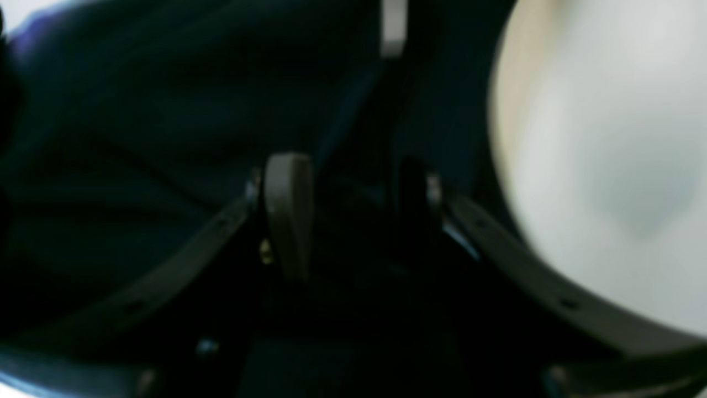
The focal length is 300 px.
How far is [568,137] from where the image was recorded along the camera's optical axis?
0.433 ft

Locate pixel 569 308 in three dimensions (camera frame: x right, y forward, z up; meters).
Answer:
(0.038, 0.053, -0.019)

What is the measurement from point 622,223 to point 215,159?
6.89 inches

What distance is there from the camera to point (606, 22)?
135 millimetres

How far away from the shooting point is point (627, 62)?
0.434 feet

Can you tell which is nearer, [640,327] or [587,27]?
[640,327]

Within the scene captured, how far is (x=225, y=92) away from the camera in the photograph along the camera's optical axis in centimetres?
13.1

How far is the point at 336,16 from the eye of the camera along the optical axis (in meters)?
0.13

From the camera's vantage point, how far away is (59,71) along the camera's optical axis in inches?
5.52

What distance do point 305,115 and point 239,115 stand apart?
2.9 cm

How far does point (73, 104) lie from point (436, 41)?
0.536ft

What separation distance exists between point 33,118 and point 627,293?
27.6 cm

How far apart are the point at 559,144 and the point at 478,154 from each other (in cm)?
4.4

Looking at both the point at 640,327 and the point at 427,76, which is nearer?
the point at 640,327

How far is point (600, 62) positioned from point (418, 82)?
8.6cm

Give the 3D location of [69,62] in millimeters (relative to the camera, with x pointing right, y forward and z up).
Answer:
(-134, 140, 64)

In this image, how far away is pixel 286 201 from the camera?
0.280 ft

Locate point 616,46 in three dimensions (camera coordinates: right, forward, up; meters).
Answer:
(0.117, 0.133, 0.068)

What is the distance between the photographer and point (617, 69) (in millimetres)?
132

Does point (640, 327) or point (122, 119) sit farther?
point (122, 119)

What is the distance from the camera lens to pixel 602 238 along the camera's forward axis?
12.7cm
